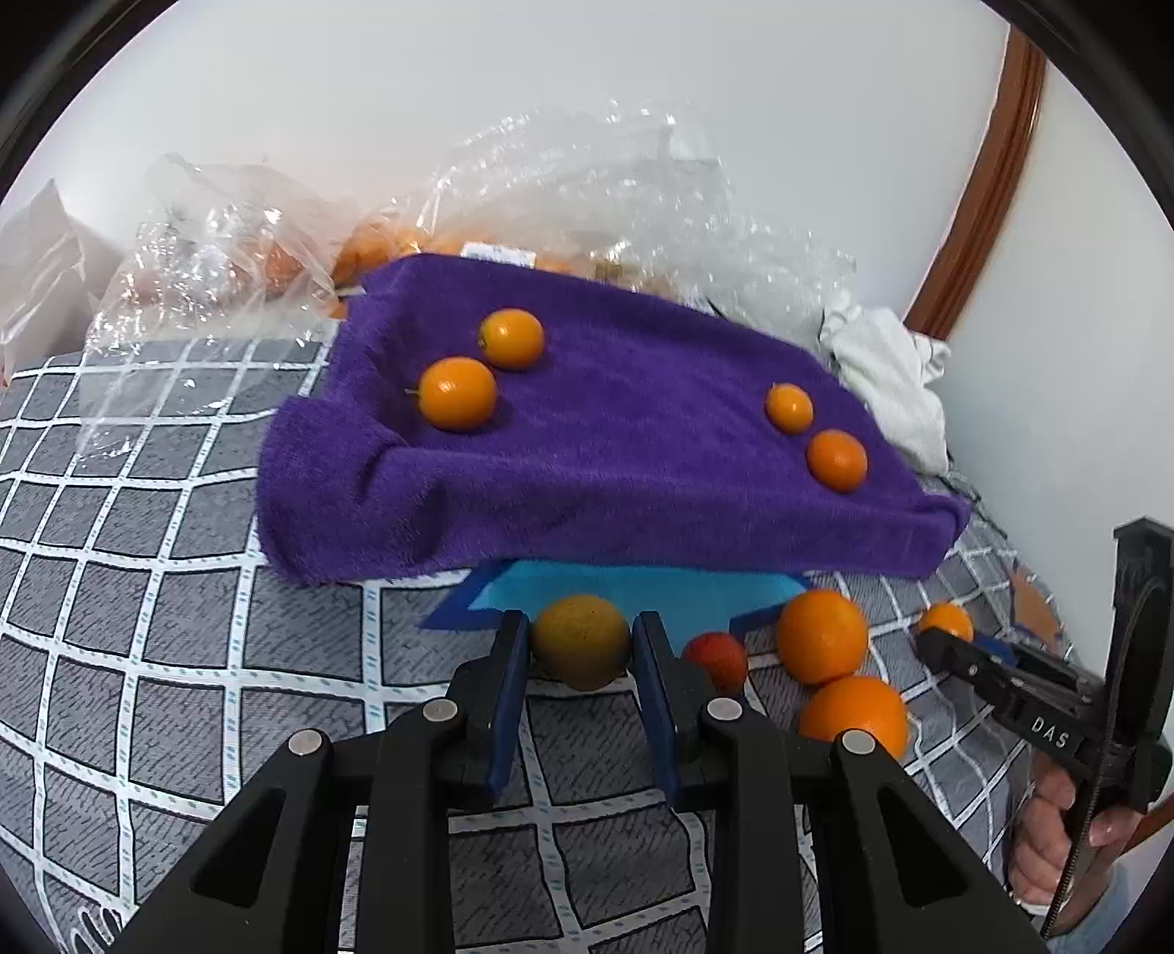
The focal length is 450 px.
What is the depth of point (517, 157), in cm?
28.7
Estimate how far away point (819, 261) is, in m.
0.367
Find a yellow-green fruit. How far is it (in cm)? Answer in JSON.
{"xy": [582, 641], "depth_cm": 11.3}
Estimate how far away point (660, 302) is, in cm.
30.5
